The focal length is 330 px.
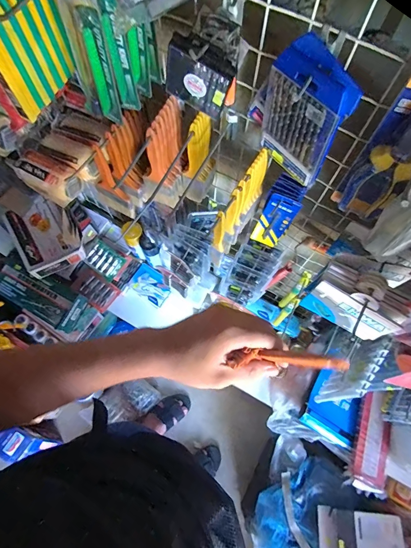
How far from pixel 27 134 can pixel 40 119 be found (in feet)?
0.16

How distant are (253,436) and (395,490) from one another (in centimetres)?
49.8

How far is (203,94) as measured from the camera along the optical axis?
412mm

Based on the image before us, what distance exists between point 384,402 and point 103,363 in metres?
0.86

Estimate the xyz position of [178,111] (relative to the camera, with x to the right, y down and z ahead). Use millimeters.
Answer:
(-45, -267, 540)

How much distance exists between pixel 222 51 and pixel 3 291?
968mm

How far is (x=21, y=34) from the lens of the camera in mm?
416

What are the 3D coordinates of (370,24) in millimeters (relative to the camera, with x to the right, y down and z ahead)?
(229, -347, 456)

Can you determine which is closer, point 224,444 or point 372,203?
point 372,203

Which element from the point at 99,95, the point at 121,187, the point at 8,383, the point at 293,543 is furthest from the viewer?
the point at 293,543

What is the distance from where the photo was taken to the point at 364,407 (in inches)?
38.16

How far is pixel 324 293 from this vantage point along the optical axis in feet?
1.72

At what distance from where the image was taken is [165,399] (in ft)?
4.56

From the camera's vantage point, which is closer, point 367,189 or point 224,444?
point 367,189

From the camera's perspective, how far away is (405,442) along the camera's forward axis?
0.94 m

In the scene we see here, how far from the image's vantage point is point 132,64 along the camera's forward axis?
43.9 centimetres

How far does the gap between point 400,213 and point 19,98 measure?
50.8 centimetres

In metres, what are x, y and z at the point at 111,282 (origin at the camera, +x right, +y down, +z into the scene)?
(-0.321, 0.028, 1.119)

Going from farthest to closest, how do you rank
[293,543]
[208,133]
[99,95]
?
[293,543]
[208,133]
[99,95]

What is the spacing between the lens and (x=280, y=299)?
1038 millimetres

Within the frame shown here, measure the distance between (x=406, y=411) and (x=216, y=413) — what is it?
0.76m

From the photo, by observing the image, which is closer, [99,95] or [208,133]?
[99,95]

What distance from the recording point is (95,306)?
107.1 centimetres
